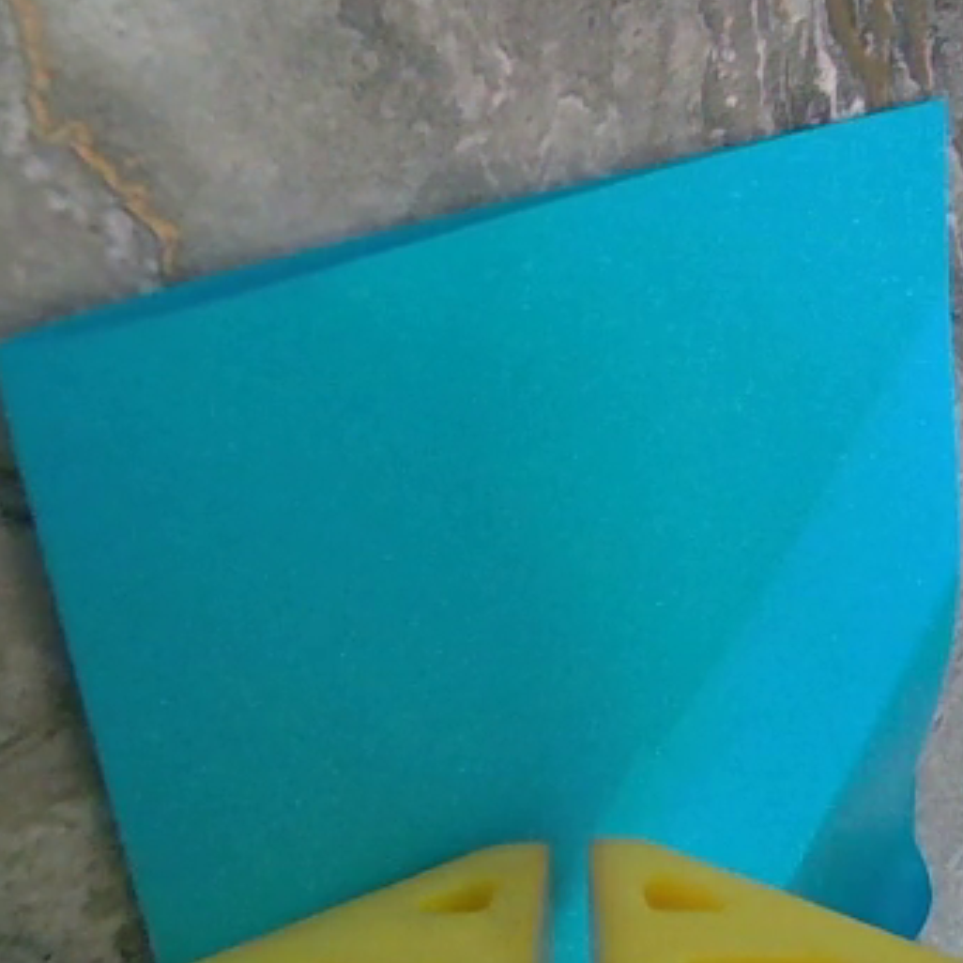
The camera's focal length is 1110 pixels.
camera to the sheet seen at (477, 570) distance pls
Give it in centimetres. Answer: Looks like 8.0cm.
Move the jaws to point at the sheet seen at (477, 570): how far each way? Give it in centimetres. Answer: 0.6cm to the left and 3.2cm up should do it.
